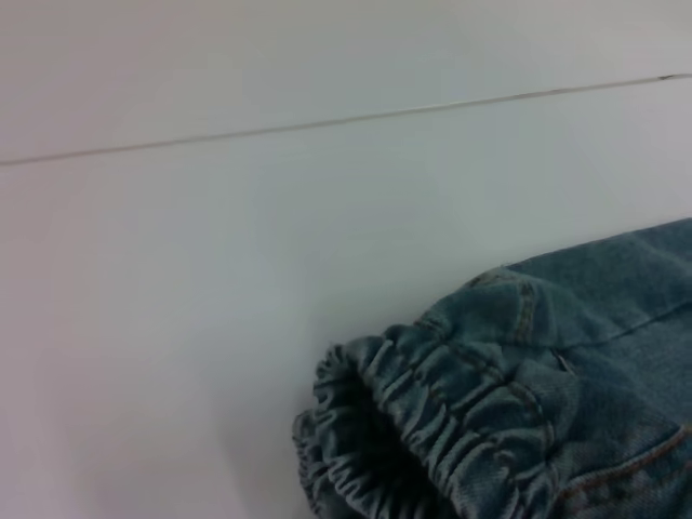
Question: I'd like the distance from the camera to the spot at (426, 169).
Answer: 37.9 centimetres

Question: I'd like to know which is nearer the camera: the spot at (413, 163) or the spot at (351, 66).
Answer: The spot at (413, 163)

Question: distance from camera to the spot at (636, 79)?
Answer: 50.3 centimetres

